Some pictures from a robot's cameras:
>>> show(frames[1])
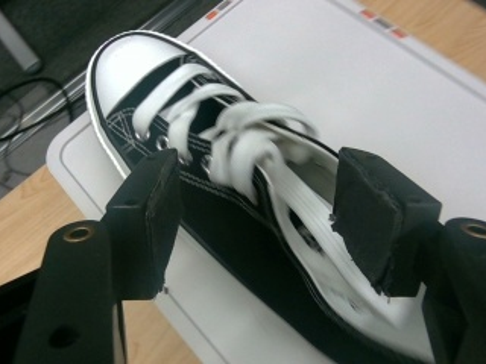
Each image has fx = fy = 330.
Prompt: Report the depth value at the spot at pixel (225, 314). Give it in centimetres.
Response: 32.5 cm.

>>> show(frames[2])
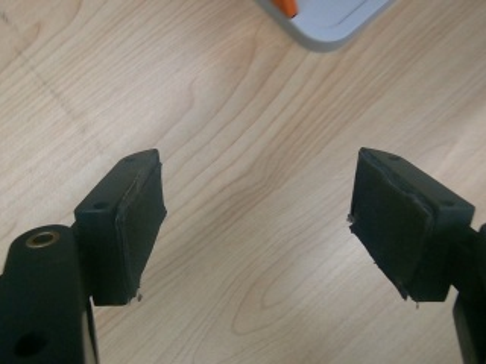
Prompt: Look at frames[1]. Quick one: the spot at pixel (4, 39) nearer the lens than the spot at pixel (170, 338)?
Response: No.

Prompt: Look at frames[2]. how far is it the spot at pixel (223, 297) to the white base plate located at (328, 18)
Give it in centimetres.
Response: 17.8 cm.

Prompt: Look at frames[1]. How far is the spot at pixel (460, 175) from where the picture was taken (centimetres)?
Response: 38.2 cm.

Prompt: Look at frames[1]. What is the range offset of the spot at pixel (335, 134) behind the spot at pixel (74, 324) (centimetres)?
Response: 35.6 cm.

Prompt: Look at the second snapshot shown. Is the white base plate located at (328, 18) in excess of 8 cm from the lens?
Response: Yes.

